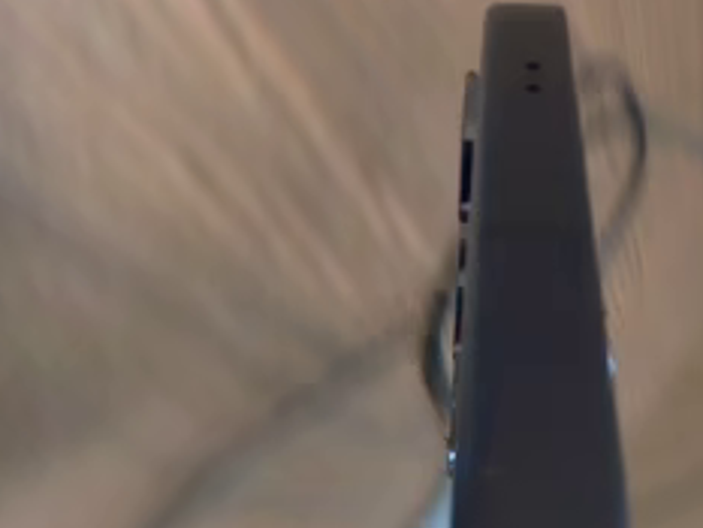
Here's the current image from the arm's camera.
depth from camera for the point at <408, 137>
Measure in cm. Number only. 36
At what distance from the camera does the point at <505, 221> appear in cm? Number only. 9
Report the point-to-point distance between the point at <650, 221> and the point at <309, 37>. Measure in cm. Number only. 41
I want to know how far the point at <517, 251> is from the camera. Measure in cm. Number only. 8
